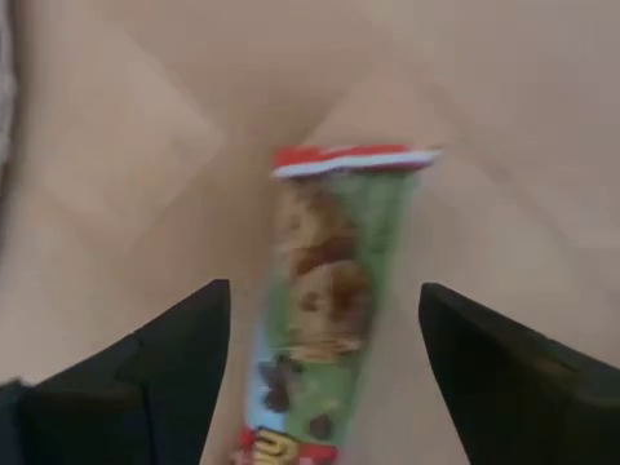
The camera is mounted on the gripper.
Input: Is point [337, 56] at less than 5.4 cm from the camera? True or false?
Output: false
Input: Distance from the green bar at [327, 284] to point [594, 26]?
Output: Just about 9.4 cm.
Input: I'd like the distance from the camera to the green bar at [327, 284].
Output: Estimated at 11.1 cm.
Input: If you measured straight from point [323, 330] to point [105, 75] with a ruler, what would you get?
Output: roughly 8.9 cm
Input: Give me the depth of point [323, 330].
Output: The camera is 11.3 cm from point [323, 330].
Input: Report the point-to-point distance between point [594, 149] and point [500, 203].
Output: 2.8 cm or so.
